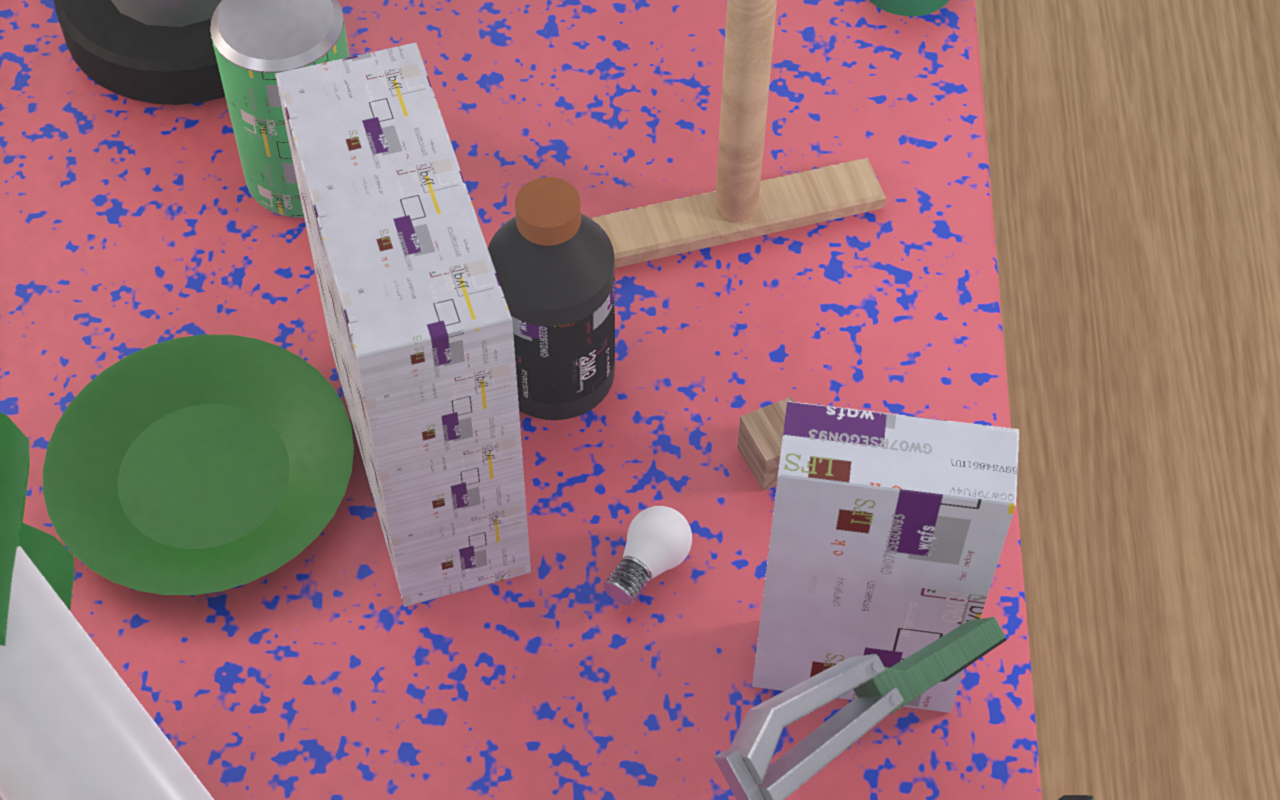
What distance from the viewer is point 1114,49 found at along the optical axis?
2.304 metres

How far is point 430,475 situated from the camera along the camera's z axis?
877mm

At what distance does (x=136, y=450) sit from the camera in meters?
1.007

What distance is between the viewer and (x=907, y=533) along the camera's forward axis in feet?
2.654

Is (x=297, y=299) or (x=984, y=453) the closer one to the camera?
(x=984, y=453)

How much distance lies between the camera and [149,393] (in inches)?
40.10

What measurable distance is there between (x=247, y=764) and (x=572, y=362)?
0.797ft

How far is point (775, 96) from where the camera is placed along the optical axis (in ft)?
3.764

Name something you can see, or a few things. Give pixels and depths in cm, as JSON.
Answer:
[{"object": "plate", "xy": [198, 464], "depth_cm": 100.3}, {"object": "box", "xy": [412, 319], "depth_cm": 80.2}]

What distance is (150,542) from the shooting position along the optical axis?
976 mm

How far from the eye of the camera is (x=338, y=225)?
2.716 feet

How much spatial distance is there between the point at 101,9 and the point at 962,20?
1.612ft

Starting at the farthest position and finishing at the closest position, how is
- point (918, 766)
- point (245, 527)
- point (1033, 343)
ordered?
point (1033, 343)
point (245, 527)
point (918, 766)

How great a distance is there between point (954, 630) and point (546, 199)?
0.886 feet

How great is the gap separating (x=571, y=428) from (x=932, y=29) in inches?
13.57

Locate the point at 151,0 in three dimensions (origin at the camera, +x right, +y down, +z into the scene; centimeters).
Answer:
(-26.7, -21.9, 111.0)

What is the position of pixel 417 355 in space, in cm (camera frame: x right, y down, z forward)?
(-8.8, -1.8, 80.3)

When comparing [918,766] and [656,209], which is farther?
[656,209]
